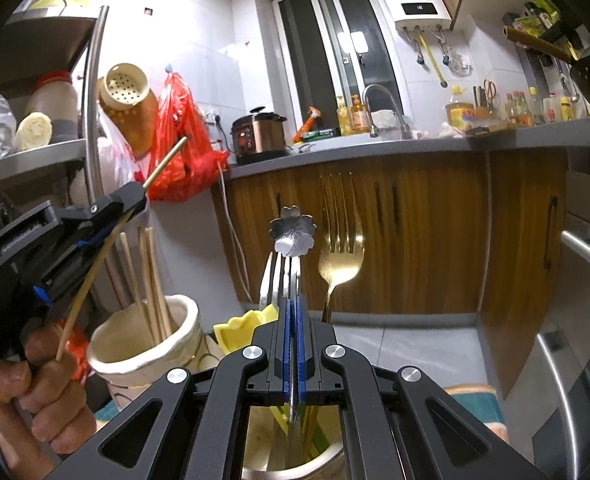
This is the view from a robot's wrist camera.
**Question:** distance from camera to the point at (x=241, y=160)?
**Answer:** About 1.142 metres from the camera.

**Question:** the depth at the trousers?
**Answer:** I don't see the trousers anywhere in the frame.

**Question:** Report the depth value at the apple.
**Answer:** I can't find the apple in this picture.

**Question:** Range to the cream pot at (x=143, y=339)?
**Answer:** Roughly 0.144 metres from the viewpoint.

**Question:** Can the camera see the flower-ended spoon right now? Write 1 for yes and 0 for no.
**Answer:** 1

**Question:** Which is closer to the camera if you compare the point at (x=323, y=52) and the point at (x=174, y=428)?
**Answer:** It looks like the point at (x=174, y=428) is nearer.

